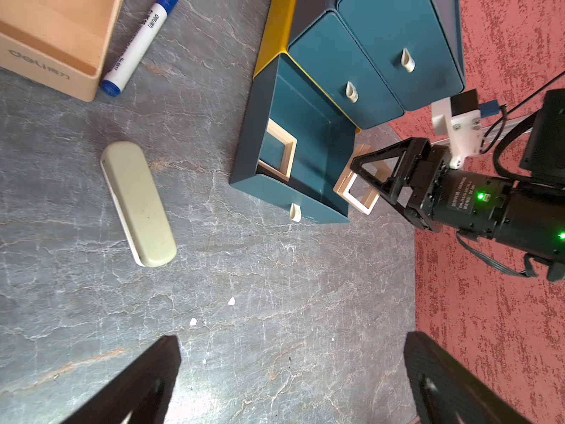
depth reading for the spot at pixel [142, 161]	0.21 m
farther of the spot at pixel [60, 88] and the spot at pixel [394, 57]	The spot at pixel [394, 57]
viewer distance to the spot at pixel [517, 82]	0.53 m
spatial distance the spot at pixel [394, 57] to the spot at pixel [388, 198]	0.16 m
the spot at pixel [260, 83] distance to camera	0.33 m
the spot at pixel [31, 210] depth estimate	0.19 m
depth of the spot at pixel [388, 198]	0.25 m
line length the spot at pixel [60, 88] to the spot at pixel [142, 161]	0.08 m
